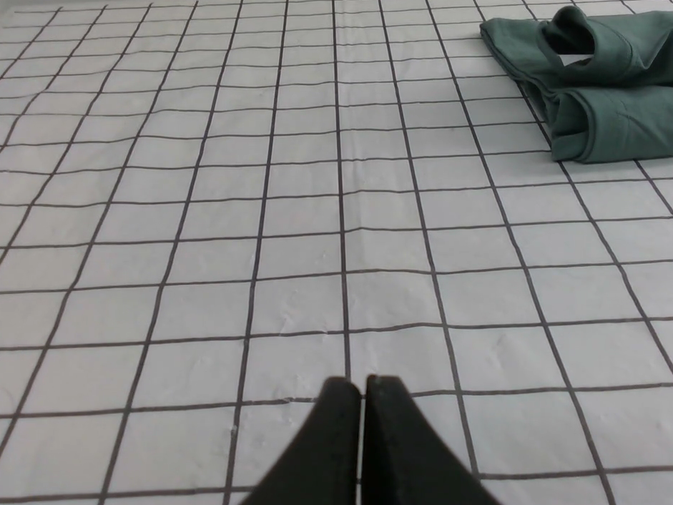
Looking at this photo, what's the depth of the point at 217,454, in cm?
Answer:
26.4 cm
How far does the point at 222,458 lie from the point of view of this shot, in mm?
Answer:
263 mm
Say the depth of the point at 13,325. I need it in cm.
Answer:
32.7 cm
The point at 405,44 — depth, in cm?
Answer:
59.0 cm
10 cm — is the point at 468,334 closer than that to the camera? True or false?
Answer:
False
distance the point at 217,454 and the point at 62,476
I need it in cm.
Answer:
6.1 cm
